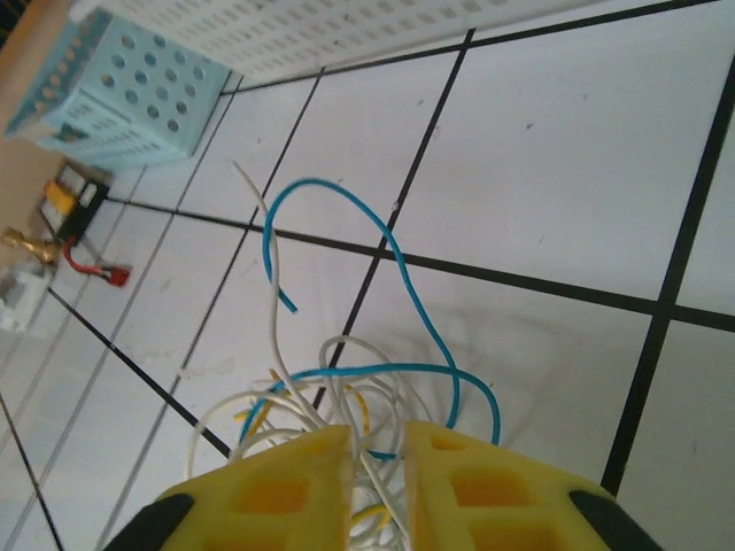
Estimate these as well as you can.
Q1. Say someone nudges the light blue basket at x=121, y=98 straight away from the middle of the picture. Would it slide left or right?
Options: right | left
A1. left

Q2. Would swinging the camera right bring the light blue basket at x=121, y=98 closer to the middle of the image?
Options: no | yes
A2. no

